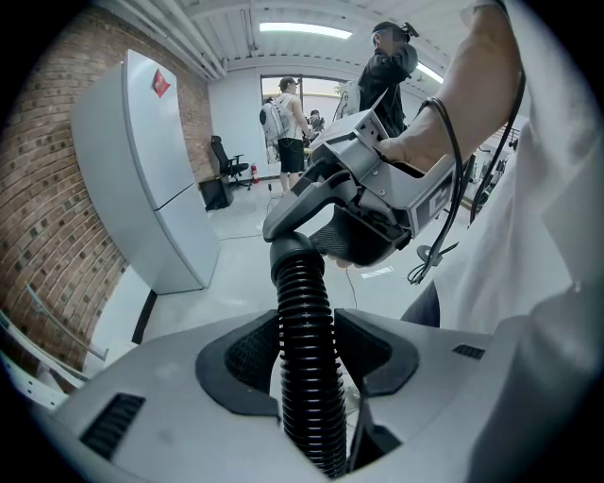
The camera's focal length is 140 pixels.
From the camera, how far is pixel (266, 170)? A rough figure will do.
3166 mm
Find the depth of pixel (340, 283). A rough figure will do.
979 mm
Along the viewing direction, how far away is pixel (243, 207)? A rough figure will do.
2083 mm
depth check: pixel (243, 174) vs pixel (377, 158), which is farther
pixel (243, 174)
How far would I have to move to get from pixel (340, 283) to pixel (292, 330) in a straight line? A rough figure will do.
949 mm
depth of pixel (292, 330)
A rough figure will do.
98 mm
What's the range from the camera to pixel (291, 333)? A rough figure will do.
98 mm
